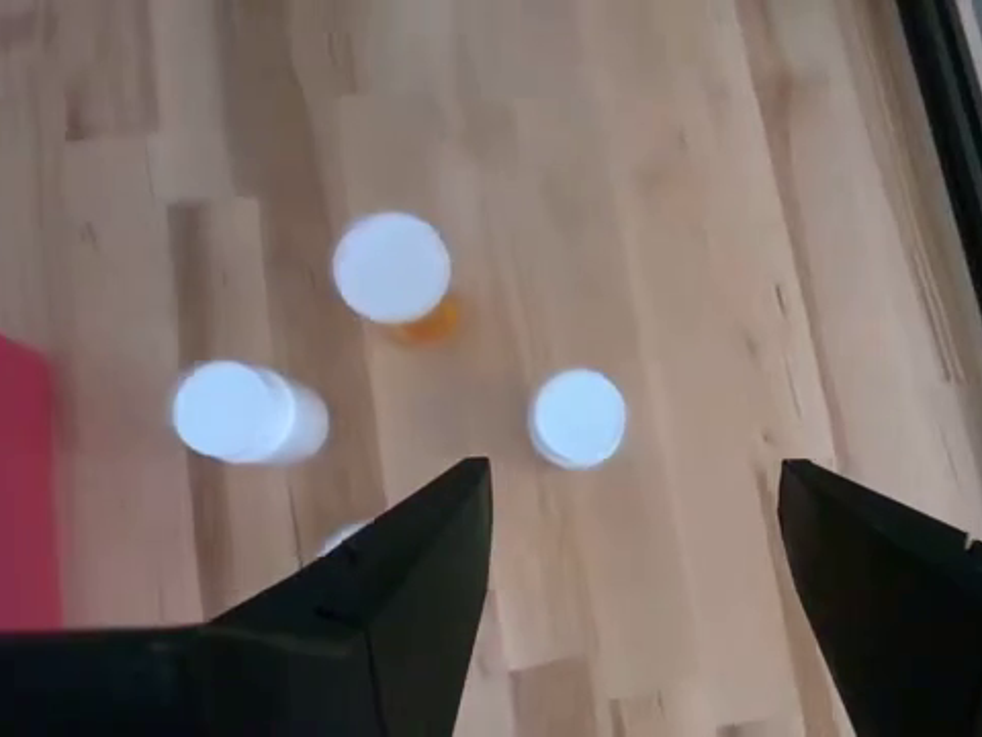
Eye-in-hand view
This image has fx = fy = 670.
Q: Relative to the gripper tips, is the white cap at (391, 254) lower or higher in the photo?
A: Higher.
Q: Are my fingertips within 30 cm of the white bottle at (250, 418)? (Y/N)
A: Y.
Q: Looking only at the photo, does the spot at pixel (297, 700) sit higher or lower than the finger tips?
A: Lower.
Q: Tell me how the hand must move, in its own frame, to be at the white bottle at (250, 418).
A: Left 13.3 cm, then down 4.9 cm, then forward 12.9 cm.
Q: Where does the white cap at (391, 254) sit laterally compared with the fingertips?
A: Left 8.5 cm.
